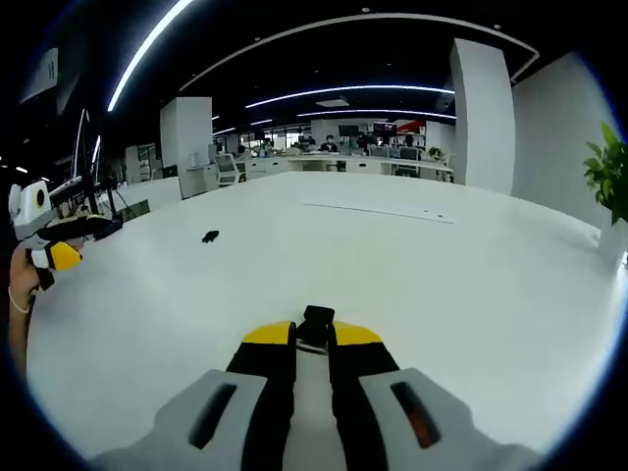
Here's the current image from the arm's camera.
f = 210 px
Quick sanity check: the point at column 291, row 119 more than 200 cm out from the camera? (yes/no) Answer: yes
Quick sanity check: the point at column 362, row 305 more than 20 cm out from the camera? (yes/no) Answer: no
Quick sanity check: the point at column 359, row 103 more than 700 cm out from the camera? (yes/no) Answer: no
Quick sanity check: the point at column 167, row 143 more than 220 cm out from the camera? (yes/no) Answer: yes
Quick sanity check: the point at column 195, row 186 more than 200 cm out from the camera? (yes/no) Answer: yes
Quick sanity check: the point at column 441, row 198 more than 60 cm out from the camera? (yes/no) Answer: no
